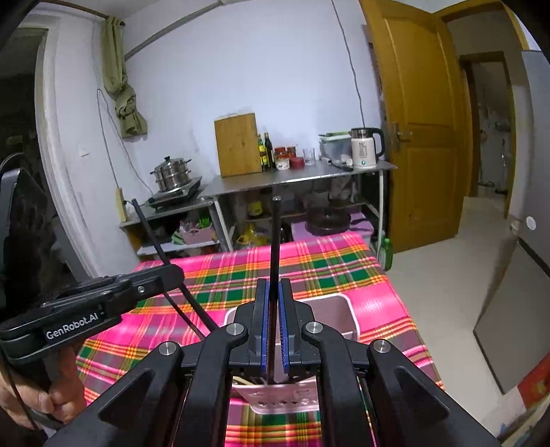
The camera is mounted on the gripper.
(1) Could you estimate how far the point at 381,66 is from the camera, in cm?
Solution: 96.4
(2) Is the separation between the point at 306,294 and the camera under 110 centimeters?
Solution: yes
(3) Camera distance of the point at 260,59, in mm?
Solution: 1269
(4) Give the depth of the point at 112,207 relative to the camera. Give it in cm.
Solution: 116.6
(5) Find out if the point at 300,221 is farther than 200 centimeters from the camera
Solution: no
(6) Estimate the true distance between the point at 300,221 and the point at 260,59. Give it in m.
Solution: 1.264
